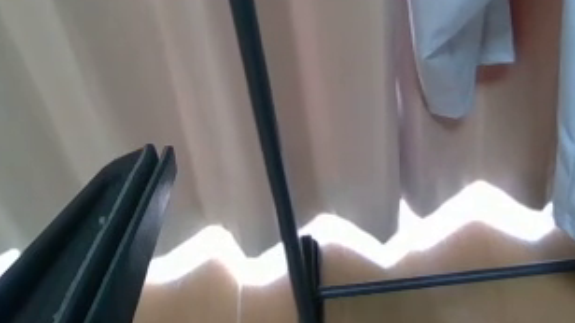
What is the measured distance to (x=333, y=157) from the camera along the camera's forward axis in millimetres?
971

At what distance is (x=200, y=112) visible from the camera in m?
0.920

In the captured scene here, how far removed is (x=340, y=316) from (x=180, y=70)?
438mm

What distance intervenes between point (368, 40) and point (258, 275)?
45.6cm

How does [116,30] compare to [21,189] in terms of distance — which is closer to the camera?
[116,30]

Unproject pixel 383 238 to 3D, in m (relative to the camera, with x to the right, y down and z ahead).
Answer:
(0.159, 0.129, 1.018)

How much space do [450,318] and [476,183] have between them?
245 mm

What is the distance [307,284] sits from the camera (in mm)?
806

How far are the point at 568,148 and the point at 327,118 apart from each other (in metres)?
0.375

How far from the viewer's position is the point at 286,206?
28.45 inches

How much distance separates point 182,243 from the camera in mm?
1084

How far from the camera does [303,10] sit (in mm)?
821

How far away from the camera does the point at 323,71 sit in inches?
34.13

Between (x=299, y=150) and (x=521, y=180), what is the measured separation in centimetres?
37.1

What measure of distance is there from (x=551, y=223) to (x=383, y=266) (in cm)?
29.1

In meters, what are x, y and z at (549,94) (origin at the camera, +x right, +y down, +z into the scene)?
(0.372, -0.097, 0.848)

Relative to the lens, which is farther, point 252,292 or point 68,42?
point 252,292

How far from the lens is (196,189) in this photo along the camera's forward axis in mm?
1024

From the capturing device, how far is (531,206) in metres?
0.997

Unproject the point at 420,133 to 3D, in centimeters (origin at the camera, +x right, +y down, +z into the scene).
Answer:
(19.5, -4.2, 89.5)

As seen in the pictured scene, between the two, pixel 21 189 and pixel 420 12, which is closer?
pixel 420 12

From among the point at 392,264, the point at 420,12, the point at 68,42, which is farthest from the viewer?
the point at 392,264

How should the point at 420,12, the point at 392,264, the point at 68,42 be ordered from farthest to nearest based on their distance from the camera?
1. the point at 392,264
2. the point at 68,42
3. the point at 420,12
